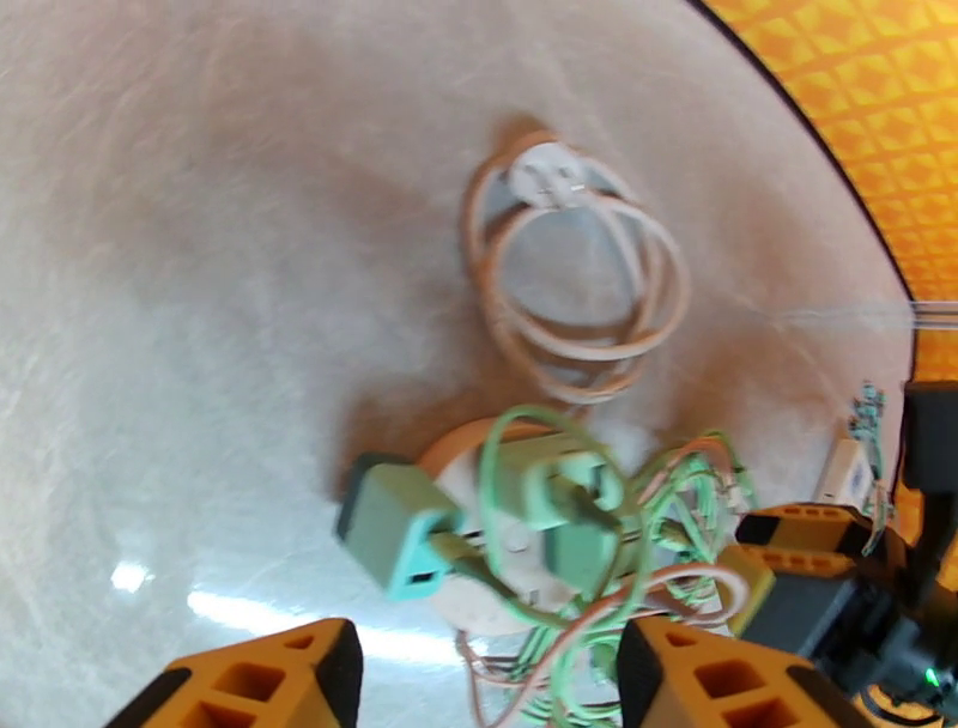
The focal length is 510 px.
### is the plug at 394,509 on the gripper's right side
Nope

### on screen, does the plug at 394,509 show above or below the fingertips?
Above

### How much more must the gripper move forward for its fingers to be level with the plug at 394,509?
0.070 m

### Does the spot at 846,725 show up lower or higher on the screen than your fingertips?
Lower

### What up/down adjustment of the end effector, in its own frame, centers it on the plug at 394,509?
Down by 0.029 m

